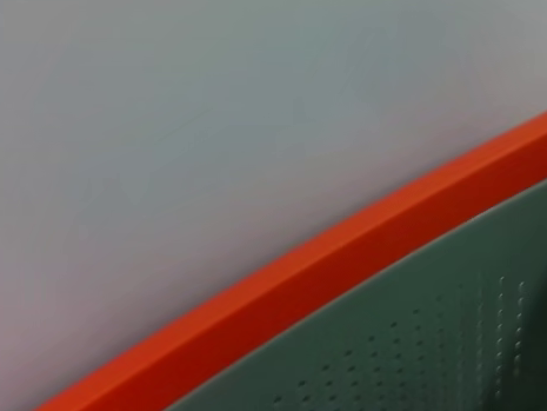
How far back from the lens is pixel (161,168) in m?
0.205 meters
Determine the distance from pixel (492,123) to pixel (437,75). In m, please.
0.043 meters
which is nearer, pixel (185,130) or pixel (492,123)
Pixel (185,130)
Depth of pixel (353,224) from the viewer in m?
0.226 meters
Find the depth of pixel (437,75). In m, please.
0.238 meters
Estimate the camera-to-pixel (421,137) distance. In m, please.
0.253 meters
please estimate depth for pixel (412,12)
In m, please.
0.217 meters
